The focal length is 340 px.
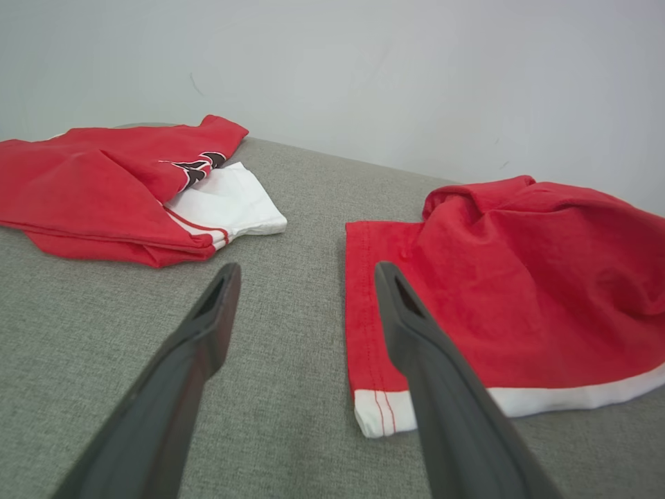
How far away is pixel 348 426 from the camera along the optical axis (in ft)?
0.53

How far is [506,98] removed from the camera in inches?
21.67

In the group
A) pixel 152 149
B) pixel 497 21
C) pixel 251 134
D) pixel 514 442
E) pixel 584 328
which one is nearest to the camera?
pixel 514 442

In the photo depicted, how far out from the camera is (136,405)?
60 mm

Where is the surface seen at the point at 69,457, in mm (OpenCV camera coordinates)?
(-110, 87, 131)

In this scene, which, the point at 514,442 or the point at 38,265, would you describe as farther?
the point at 38,265

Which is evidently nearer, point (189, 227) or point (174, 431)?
point (174, 431)

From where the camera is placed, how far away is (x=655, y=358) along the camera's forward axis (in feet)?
0.68

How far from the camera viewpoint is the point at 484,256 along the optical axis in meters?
0.22

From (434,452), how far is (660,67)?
0.72 m

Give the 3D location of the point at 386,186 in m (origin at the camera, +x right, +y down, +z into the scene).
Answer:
(0.057, -0.068, 0.369)

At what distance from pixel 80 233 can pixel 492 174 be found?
61.9cm

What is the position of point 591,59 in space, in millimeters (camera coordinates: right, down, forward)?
(387, -285, 517)

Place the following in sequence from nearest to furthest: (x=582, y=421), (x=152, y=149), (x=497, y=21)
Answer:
(x=582, y=421) → (x=152, y=149) → (x=497, y=21)

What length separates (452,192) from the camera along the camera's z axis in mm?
280

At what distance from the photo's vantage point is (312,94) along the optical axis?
0.56 m

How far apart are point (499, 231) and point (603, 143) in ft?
1.67

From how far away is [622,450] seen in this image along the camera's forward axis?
18.3 centimetres

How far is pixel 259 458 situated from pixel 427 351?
111 millimetres

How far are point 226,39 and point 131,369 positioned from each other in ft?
1.75

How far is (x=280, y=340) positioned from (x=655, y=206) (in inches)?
30.05

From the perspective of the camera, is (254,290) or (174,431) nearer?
(174,431)

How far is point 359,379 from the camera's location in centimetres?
17.4
